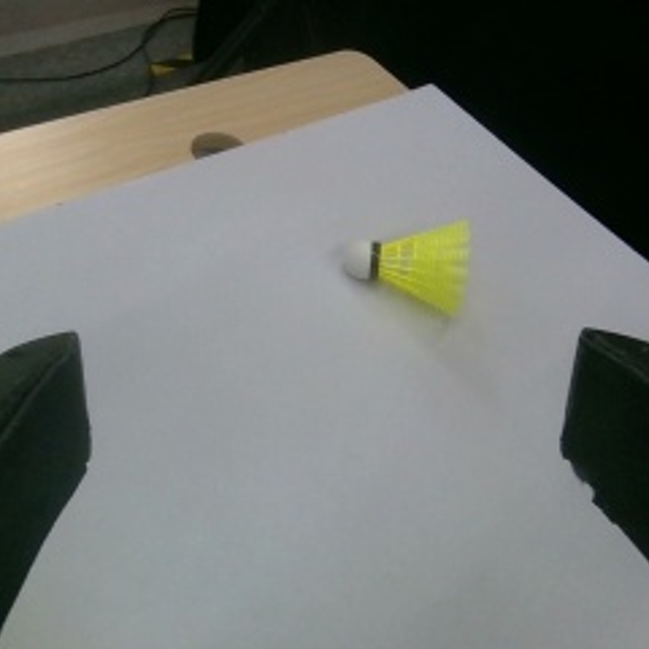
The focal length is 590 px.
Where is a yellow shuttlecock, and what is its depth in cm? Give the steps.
Pixel: (417, 263)
Opposite edges: (342, 267), (466, 267)
Apparent span = 466 − 342 = 124 px
True span ≈ 8.3 cm
Depth = focal length × true span ÷ apparent span = 590 × 8.3 ÷ 124 = 39.5 cm
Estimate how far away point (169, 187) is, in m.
0.424
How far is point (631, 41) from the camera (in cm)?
79.9
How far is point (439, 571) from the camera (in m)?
0.310
